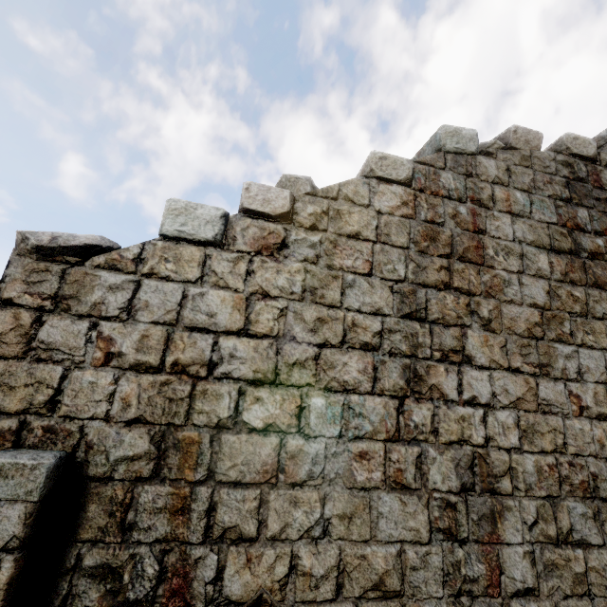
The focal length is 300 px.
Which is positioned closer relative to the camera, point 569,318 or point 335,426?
point 335,426

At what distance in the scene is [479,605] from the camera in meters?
3.10

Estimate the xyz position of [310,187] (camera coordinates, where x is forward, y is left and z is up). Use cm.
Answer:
(398, -9, 152)

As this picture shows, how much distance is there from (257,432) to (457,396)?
2421 mm

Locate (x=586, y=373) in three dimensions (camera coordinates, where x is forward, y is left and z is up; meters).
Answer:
(4.18, -3.90, -0.96)

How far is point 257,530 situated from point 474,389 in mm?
2910

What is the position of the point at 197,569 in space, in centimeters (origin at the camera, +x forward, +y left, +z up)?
(266, 93, -233)

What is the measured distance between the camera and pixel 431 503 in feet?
10.8

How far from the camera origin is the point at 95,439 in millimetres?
2713

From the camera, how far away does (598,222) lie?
16.3 ft

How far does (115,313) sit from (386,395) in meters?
3.01

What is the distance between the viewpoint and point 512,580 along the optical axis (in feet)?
10.6

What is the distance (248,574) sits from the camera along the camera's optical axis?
2742 mm

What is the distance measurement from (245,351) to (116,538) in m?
1.89

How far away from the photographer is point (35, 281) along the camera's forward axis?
2916mm

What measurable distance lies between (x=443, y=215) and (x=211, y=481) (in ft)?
14.3

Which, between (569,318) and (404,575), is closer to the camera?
(404,575)

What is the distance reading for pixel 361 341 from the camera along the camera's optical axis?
11.7 ft

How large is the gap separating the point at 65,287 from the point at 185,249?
3.84 ft

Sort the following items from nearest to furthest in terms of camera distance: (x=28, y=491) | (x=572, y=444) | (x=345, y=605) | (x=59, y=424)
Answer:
(x=28, y=491) → (x=59, y=424) → (x=345, y=605) → (x=572, y=444)

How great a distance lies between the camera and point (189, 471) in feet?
9.27

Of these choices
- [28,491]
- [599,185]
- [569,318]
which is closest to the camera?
[28,491]

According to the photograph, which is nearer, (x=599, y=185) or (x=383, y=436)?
(x=383, y=436)
